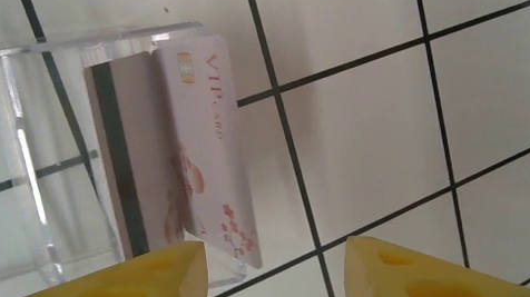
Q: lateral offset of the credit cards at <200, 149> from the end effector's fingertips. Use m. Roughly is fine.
left 0.03 m
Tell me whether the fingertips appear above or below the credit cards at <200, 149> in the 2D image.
below
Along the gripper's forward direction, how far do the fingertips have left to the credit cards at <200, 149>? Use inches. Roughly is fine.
3 in
